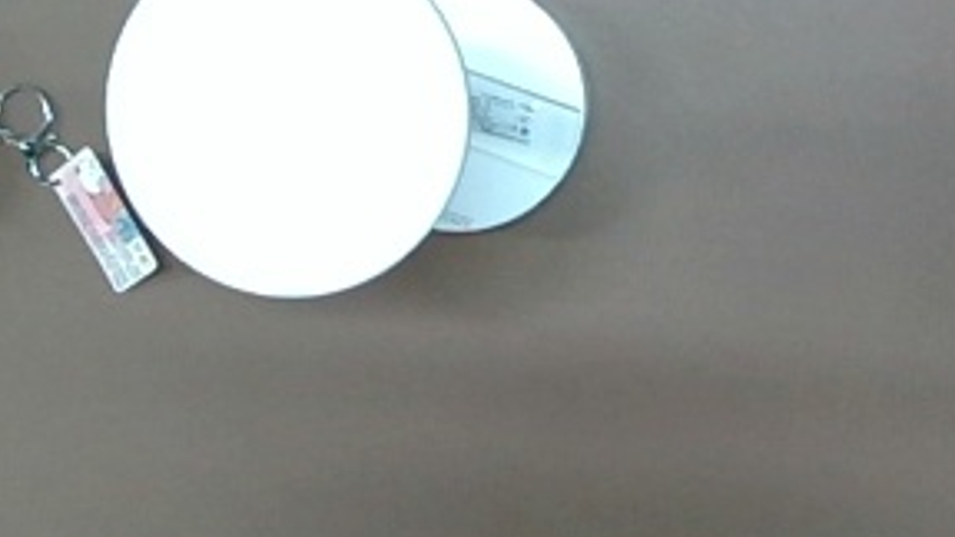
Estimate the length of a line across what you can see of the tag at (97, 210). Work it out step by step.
Physical size ≈ 6.8 cm
Opposite edges: (68, 161), (140, 281)
Size in pixels = √((140 - 68)² + (281 - 161)²) = 140 px
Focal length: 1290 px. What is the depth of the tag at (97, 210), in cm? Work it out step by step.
Depth = focal length · physical size / size in pixels = 1290 · 6.8 / 140 = 62.7 cm
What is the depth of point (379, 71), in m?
0.40
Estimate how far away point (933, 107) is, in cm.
61.3
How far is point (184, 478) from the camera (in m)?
0.64
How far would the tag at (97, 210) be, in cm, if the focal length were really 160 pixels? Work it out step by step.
Depth = focal length · physical size / size in pixels = 160 · 6.8 / 140 = 7.8 cm
